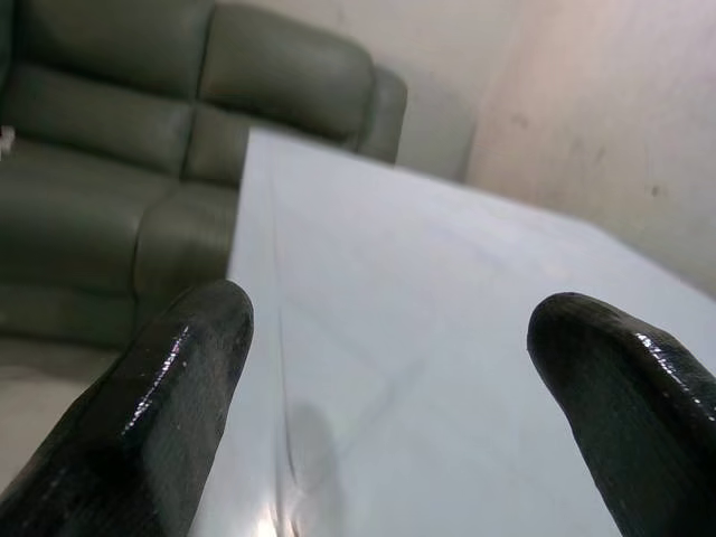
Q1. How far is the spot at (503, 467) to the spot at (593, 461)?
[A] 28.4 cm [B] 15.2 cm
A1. [B]

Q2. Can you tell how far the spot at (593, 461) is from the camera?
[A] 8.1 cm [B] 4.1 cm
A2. [A]

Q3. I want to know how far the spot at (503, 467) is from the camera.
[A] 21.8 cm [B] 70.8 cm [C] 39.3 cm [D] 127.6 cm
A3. [A]

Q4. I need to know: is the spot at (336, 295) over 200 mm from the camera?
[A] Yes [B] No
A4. [A]

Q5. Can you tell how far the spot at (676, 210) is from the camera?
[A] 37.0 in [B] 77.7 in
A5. [A]

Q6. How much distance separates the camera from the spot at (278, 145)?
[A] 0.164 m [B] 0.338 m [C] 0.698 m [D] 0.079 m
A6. [C]

